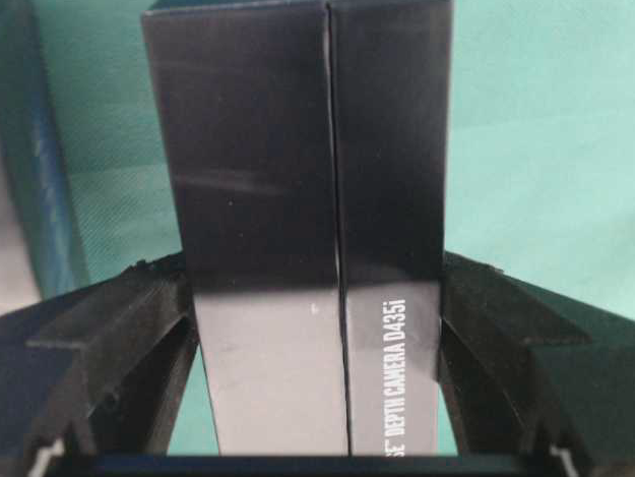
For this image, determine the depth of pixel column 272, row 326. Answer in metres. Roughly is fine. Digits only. 0.13
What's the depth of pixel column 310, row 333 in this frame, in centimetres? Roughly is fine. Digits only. 14
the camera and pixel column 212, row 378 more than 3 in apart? yes
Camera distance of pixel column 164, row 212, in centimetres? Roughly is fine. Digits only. 23
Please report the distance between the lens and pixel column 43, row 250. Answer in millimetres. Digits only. 149
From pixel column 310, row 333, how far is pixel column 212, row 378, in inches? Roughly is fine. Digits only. 1
